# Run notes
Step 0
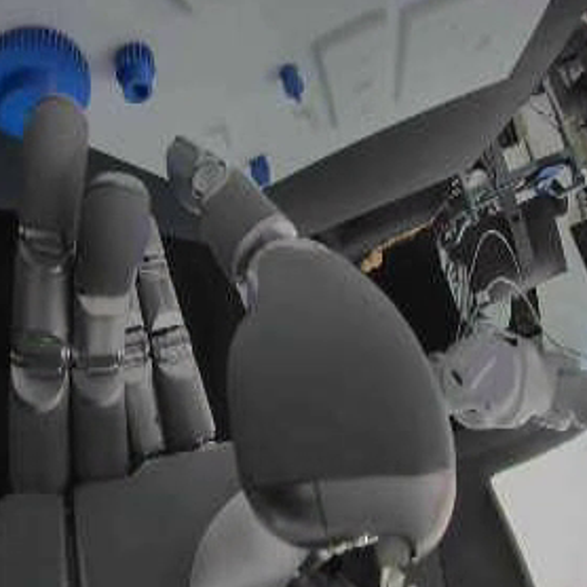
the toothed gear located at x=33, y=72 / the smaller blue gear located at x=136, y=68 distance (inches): 2.0
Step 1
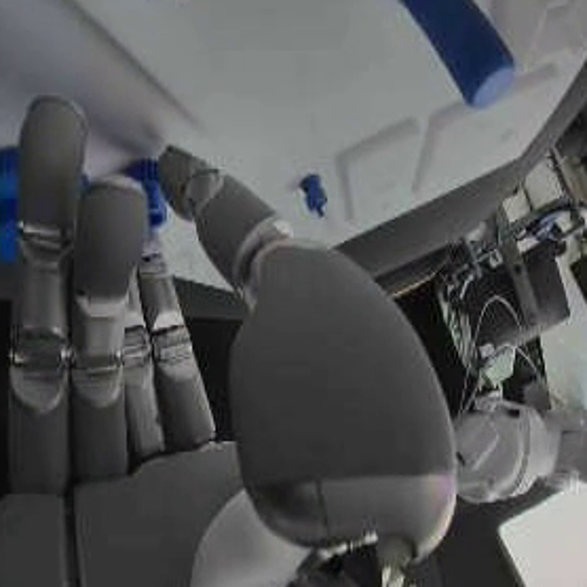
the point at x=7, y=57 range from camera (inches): 1.6
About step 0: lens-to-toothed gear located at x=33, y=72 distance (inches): 2.9
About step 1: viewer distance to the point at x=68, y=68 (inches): 2.2
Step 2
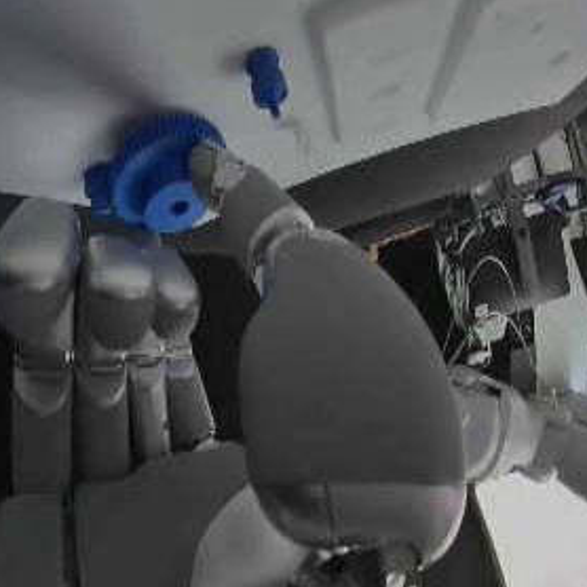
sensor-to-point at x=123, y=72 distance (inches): 2.9
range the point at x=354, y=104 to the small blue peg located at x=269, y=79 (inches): 2.4
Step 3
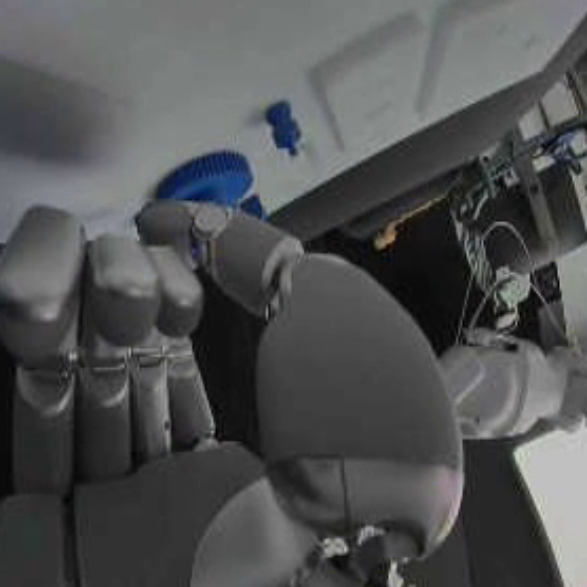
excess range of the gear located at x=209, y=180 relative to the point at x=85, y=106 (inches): 2.6
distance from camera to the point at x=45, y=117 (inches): 2.3
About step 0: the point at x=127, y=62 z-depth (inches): 4.1
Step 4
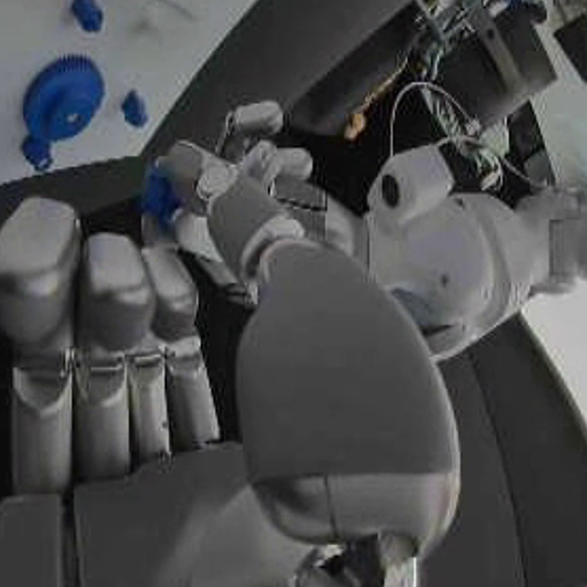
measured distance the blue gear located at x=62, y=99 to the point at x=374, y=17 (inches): 21.8
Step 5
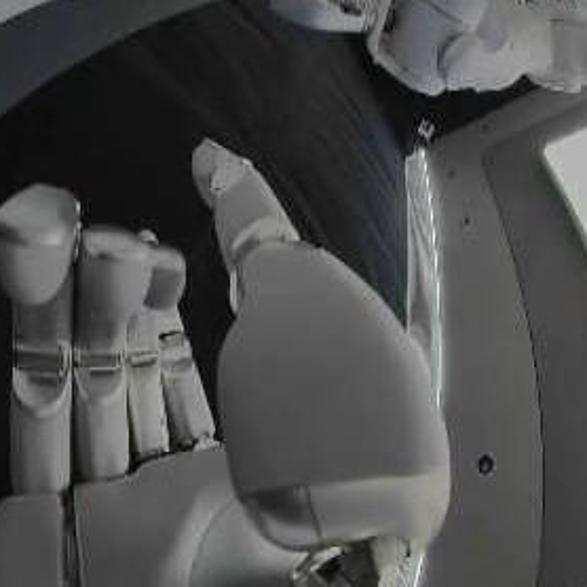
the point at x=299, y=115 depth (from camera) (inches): 51.7
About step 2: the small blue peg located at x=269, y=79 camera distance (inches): 3.6
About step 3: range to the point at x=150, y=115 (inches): 3.5
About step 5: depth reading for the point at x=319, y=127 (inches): 57.4
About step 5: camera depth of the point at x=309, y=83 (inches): 59.0
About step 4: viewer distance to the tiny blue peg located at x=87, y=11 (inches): 3.6
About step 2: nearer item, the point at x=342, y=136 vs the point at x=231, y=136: point at x=231, y=136
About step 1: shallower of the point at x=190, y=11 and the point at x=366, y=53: point at x=190, y=11
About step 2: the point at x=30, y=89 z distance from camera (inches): 2.2
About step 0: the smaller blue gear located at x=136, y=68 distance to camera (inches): 4.2
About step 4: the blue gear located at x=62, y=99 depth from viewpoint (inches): 4.6
